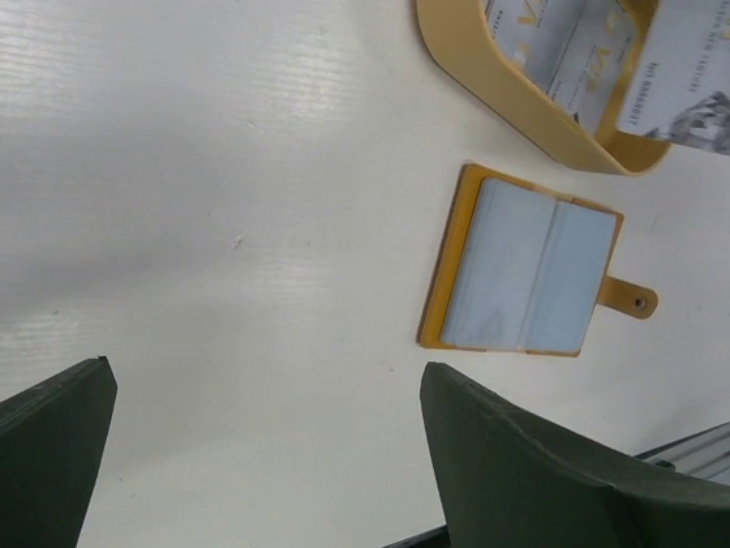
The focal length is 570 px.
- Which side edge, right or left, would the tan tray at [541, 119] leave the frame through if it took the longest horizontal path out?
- left
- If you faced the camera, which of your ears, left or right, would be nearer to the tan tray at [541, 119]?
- left
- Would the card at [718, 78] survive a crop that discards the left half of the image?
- yes
